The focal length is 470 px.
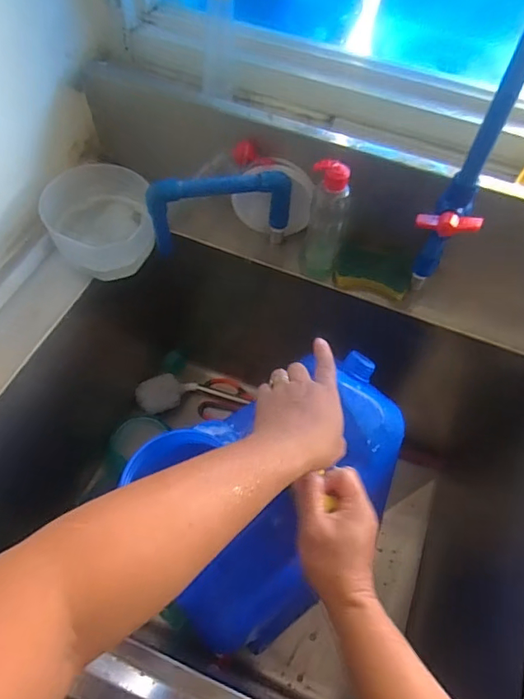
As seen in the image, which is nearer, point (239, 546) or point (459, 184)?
point (239, 546)

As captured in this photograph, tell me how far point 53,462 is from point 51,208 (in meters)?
0.39

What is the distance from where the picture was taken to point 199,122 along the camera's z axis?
2.056 ft

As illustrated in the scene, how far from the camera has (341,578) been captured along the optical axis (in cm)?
40.1

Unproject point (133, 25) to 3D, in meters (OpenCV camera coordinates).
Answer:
(-0.174, -0.437, 0.641)

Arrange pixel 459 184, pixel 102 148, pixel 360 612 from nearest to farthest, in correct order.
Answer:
1. pixel 360 612
2. pixel 459 184
3. pixel 102 148

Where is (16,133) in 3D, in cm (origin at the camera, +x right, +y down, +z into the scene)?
(-29.5, -26.0, 57.0)

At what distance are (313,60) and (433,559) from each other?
77.4 cm

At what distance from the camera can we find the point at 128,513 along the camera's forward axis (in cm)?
28.4

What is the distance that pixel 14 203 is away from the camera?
23.57 inches

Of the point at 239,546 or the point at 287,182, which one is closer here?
the point at 239,546

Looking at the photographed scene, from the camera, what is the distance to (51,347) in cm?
60.0

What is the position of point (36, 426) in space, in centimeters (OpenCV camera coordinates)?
(-30.5, 10.4, 64.2)

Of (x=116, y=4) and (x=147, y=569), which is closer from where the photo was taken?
(x=147, y=569)

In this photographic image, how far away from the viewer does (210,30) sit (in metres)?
0.58

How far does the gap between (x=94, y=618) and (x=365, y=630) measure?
0.23 metres

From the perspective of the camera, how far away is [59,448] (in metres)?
0.74

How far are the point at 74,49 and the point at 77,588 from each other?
2.194ft

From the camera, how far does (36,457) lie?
26.65 inches

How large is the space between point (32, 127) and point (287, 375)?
452 millimetres

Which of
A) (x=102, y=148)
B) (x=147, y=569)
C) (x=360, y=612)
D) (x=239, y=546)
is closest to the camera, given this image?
(x=147, y=569)

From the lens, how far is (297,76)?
0.62 metres

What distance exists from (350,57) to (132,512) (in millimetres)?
597
